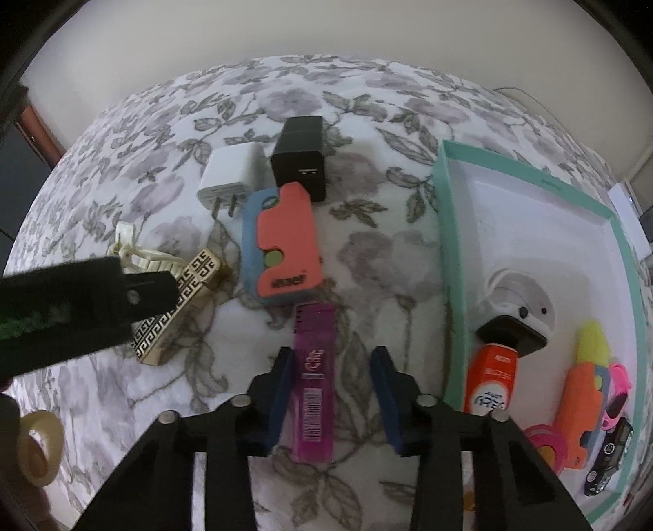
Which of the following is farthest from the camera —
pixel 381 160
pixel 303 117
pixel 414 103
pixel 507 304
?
pixel 414 103

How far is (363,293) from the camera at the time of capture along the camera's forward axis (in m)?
0.133

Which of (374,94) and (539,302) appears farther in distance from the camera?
(374,94)

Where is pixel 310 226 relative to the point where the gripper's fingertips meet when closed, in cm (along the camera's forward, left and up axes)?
(0.1, 1.2, 6.9)

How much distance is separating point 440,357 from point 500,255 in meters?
0.079

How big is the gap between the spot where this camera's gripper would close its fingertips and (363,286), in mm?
40

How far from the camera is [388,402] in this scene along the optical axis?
0.080 meters

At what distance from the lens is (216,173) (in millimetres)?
137

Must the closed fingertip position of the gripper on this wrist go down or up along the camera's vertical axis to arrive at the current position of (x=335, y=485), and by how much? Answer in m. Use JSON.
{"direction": "down", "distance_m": 0.063}

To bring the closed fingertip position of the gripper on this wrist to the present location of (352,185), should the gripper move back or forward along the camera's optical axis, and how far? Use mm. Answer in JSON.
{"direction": "forward", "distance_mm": 29}

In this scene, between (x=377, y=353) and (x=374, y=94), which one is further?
(x=374, y=94)

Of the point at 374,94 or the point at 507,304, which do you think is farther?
the point at 374,94

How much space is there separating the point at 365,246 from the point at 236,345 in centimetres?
9.0

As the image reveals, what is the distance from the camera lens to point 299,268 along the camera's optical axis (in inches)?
4.63

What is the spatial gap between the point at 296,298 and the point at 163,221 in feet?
0.425

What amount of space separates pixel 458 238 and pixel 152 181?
0.252m

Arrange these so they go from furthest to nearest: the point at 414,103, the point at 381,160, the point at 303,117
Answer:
the point at 414,103
the point at 381,160
the point at 303,117

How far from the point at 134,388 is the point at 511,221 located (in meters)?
0.281

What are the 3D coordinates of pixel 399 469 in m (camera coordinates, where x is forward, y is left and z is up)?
(0.099, -0.034, -0.091)

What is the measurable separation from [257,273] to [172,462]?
0.305ft

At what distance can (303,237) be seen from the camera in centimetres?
12.4

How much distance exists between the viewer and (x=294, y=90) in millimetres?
213

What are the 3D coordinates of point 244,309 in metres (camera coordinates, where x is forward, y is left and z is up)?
(0.132, 0.047, -0.012)

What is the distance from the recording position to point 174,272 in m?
0.136

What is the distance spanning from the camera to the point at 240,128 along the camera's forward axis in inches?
7.57

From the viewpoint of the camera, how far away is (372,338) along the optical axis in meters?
0.124

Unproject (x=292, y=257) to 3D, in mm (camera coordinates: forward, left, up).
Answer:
(120, 19, 14)
